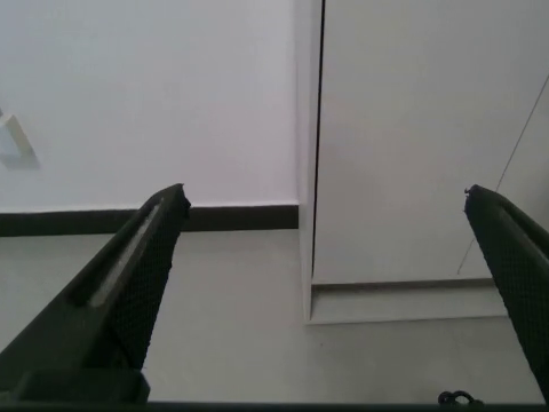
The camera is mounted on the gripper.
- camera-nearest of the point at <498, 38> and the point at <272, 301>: the point at <498, 38>
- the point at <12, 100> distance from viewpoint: 62 centimeters
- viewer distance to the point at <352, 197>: 44 centimeters
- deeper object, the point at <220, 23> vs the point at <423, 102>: the point at <220, 23>
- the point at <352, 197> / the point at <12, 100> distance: 57 centimeters
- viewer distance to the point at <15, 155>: 65 centimeters
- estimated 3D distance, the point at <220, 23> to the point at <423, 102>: 34 centimeters
